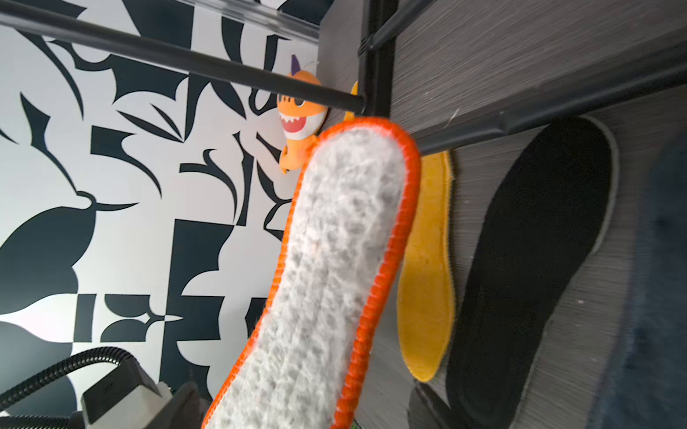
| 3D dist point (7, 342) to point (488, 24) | 92.4cm. |
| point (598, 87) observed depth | 20.3cm. |
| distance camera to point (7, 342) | 51.1cm. |
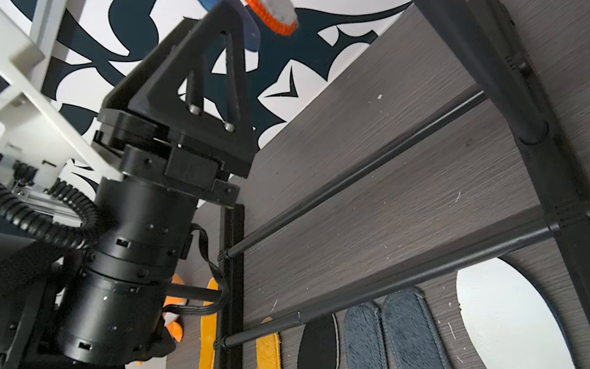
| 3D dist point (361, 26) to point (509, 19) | 25.5cm. |
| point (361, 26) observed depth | 60.0cm. |
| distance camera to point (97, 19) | 57.4cm. |
